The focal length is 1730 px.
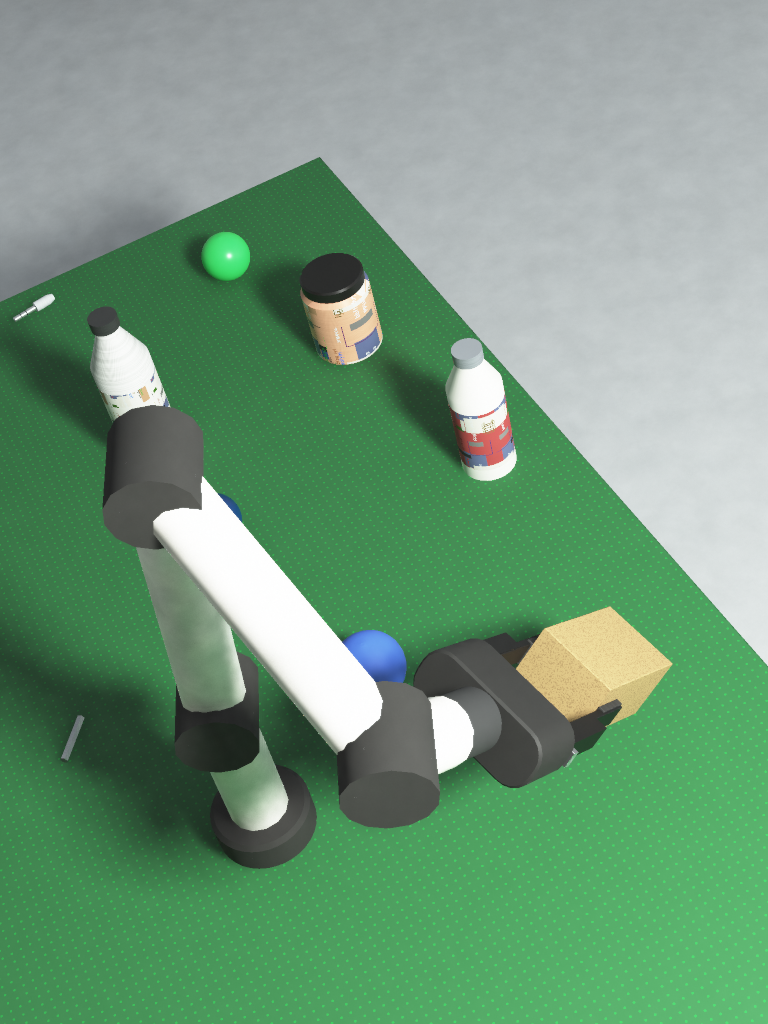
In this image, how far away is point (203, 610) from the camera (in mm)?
1257

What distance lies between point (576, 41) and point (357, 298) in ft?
5.73

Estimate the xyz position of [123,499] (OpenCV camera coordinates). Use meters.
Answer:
(-0.173, -0.008, 1.146)

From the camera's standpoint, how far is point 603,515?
1676mm

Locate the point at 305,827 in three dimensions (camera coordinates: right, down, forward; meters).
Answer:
(-0.067, 0.269, 1.471)

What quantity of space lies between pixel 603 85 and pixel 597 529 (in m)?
1.81

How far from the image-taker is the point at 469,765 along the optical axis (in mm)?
1511

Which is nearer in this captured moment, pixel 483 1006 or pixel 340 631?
pixel 483 1006

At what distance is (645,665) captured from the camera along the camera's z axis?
1.39 meters

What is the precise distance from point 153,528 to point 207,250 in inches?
34.83

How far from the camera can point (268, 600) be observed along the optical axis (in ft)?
3.77

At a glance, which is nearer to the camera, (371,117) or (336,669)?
(336,669)

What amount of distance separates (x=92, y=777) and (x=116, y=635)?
16.5 centimetres

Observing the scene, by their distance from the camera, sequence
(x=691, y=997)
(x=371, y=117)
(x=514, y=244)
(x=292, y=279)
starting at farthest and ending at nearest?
(x=371, y=117) > (x=514, y=244) > (x=292, y=279) > (x=691, y=997)

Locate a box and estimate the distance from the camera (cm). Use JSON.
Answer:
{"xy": [593, 665], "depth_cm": 134.5}

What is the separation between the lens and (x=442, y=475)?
1.75m

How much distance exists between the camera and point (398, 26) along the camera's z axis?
11.597ft

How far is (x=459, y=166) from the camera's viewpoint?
3.18m
